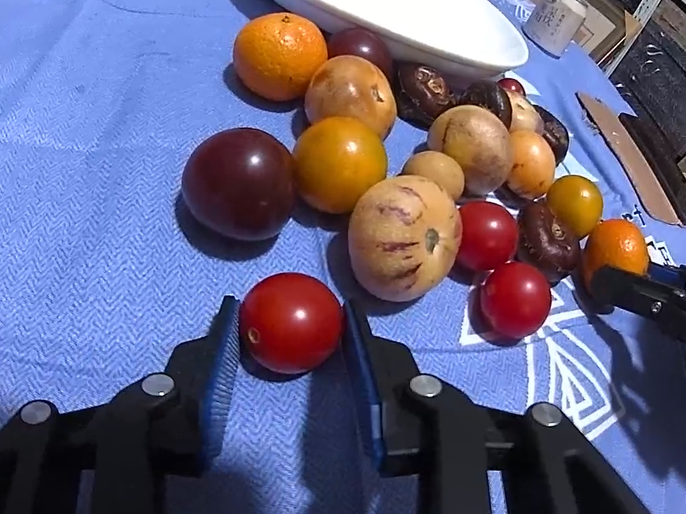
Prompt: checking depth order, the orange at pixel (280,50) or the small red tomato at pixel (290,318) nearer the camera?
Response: The small red tomato.

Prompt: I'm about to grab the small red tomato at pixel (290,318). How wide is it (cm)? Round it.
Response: 3 cm.

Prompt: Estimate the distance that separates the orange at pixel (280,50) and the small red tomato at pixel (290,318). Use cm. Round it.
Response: 13 cm.

